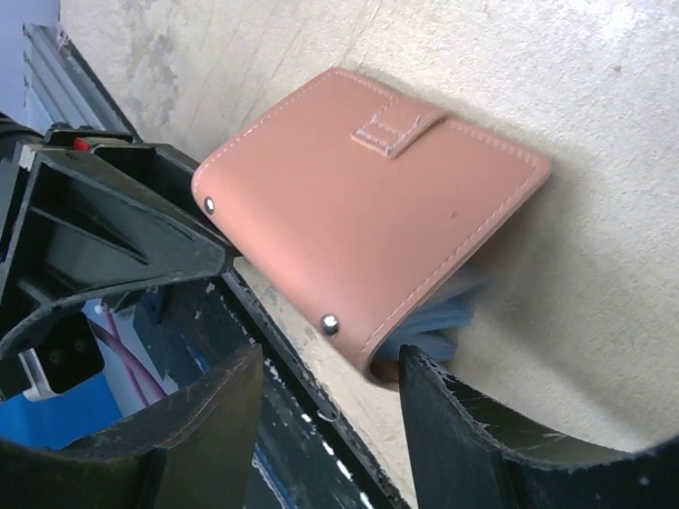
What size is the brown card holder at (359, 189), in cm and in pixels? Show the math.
Actual span: about 8.4 cm
Opposite edges: (278, 289), (428, 104)
Span in pixels = sqrt((428 - 278)^2 + (289 - 104)^2) = 238 px
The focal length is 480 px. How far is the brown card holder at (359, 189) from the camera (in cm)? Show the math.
Depth = focal length * actual span / span in pixels = 480 * 8.4 / 238 = 16.9 cm
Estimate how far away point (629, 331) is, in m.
0.140
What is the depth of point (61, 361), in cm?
27.0
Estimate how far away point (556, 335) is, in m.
0.156
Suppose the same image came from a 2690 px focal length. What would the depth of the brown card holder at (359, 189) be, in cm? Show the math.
Depth = focal length * actual span / span in pixels = 2690 * 8.4 / 238 = 94.9 cm
